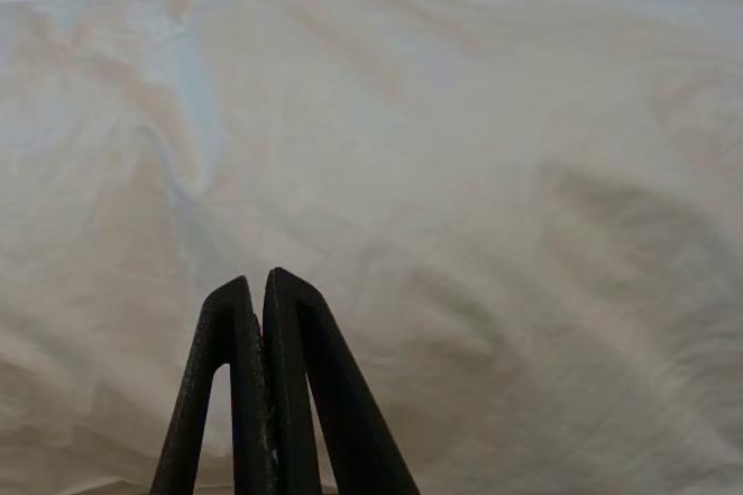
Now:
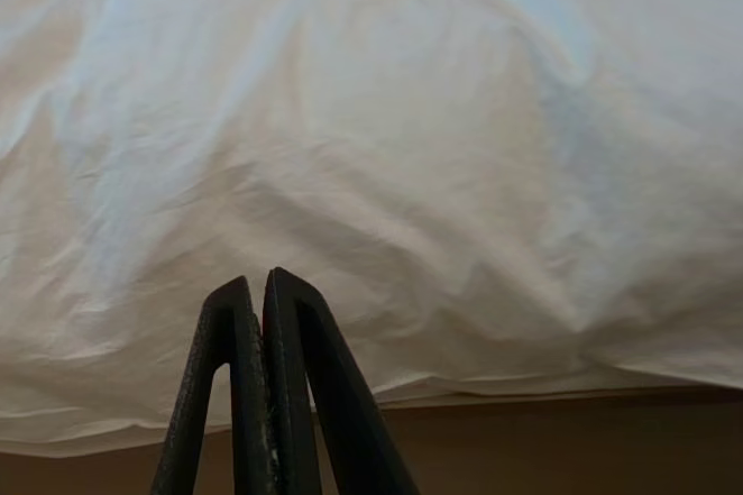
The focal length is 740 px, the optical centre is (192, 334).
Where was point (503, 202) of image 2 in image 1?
[126, 318]
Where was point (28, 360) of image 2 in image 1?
out of view
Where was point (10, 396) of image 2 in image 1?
out of view
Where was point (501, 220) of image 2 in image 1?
[124, 338]
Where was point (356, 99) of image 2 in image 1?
out of view
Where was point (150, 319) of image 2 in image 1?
out of view
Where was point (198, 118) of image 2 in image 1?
out of view
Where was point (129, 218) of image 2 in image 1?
out of view
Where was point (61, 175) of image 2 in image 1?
out of view
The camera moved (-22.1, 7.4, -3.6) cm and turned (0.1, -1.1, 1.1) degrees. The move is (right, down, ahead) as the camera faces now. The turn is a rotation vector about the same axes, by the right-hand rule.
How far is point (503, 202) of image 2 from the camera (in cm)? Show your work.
Same point in image 1: (126, 318)
Lens distortion: small
Without the rotation = (126, 318) rotated by (-0.1, 1.1, -1.1) degrees = (140, 320)
Disparity in x = 140 − 503 = -363 px
Pixels from centre = 140 − 192 = -52 px
Depth = (focal length × move right − pixels from centre × move ahead) / disparity = (740 × (-22.1) − (-52) × (-3.6)) / (-363) = (-16354 − 187.2) / (-363) = -16541.2 / (-363) = 45.6 cm
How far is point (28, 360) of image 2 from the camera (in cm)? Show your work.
Same point in image 1: out of view, so can't triangulate
Estimated depth ≈ 51.4 cm
